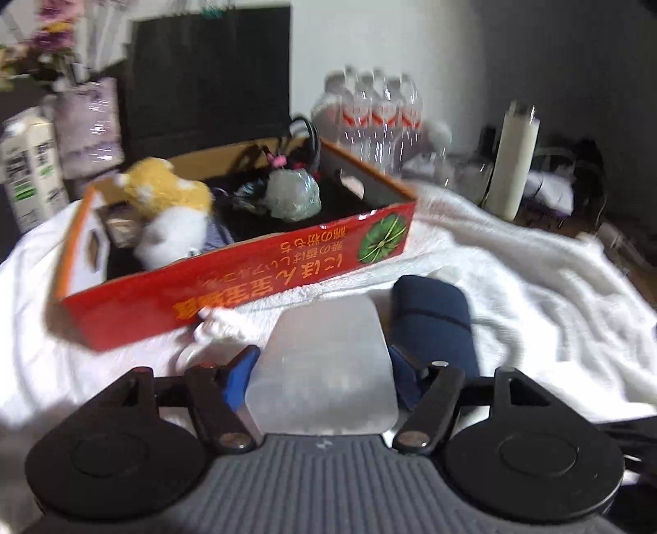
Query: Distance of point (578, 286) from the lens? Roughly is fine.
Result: 247 mm
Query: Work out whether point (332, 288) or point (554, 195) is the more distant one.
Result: point (554, 195)
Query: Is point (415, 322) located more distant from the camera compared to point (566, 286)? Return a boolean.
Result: false
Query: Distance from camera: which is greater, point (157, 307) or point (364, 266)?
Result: point (364, 266)
